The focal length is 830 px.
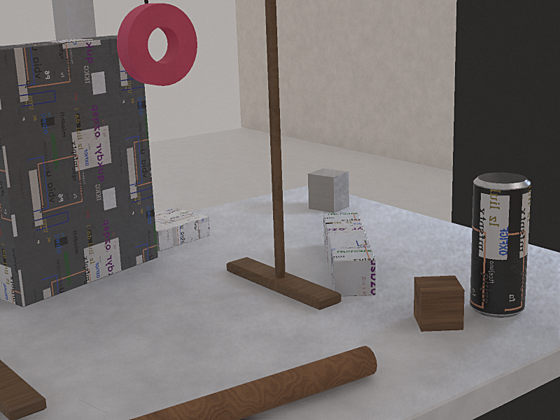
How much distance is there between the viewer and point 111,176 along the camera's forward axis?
936mm

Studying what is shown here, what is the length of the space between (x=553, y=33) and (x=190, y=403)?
0.973 meters

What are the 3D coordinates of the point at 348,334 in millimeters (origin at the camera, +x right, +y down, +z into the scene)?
(65, 117, 776)

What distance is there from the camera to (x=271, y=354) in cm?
74.1

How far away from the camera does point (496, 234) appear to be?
0.776m

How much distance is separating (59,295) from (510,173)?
1.612ft

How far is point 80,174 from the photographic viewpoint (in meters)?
0.901

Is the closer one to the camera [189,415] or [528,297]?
[189,415]

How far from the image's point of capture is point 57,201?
883mm

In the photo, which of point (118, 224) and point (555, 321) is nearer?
point (555, 321)

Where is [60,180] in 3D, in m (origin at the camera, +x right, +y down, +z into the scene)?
(-0.234, -0.031, 0.882)

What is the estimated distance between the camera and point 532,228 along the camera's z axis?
1.431m

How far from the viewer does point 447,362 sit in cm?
71.5

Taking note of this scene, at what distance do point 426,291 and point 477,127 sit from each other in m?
0.784

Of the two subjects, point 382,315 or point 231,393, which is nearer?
point 231,393

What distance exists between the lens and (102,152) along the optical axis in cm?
92.0

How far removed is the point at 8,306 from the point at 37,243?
0.242 ft
